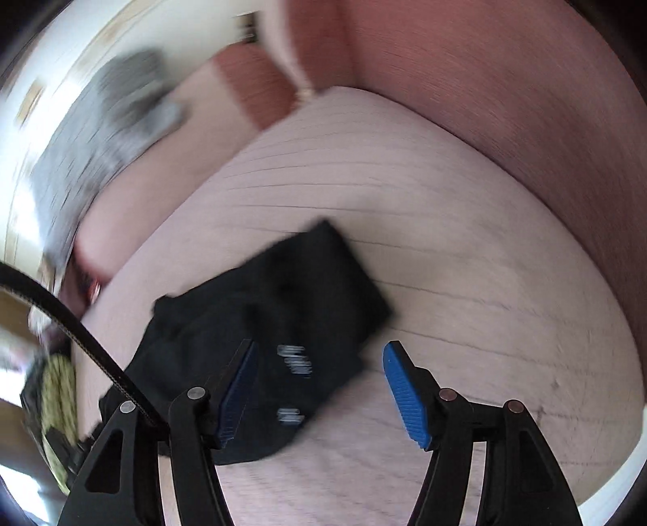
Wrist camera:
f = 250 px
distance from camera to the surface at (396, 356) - 98 mm
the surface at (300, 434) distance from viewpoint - 177 mm
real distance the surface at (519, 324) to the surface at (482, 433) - 130 mm
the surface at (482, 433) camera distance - 57 mm
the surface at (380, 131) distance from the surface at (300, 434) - 359 mm
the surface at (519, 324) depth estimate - 142 mm
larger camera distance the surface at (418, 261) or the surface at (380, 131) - the surface at (380, 131)
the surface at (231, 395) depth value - 77 mm
